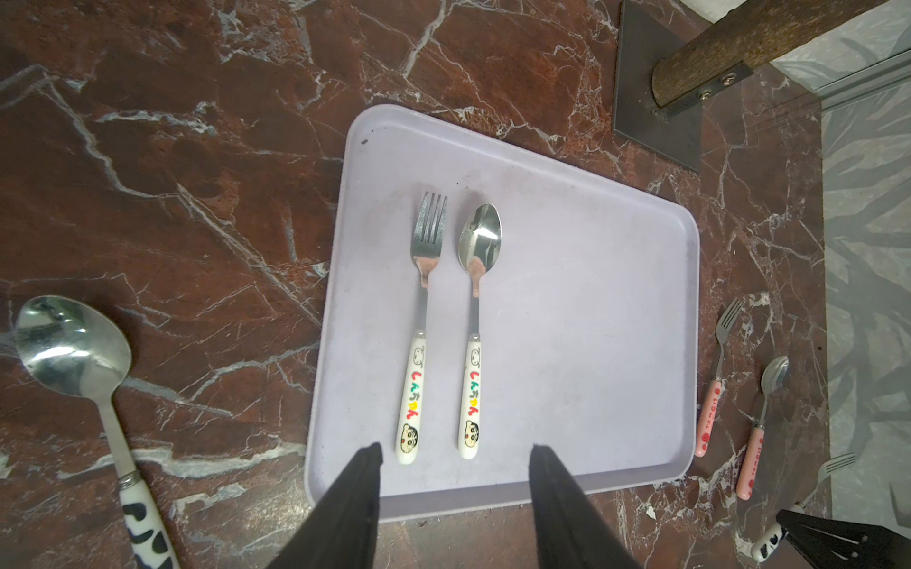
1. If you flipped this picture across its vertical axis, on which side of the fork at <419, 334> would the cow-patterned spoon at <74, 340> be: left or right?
right
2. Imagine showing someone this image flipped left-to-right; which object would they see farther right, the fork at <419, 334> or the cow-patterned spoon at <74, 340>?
the cow-patterned spoon
